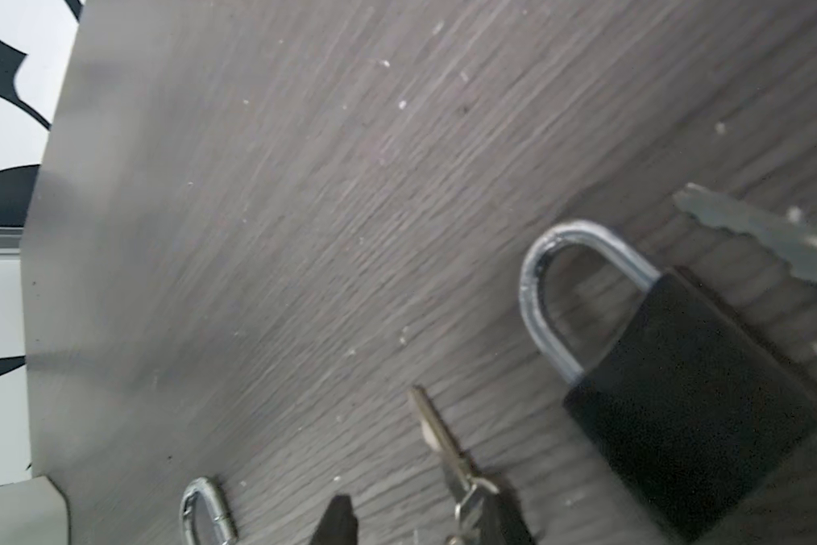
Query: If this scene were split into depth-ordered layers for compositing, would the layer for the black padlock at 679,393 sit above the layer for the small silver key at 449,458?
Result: yes
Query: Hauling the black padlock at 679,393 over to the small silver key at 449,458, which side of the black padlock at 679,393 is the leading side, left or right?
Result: left
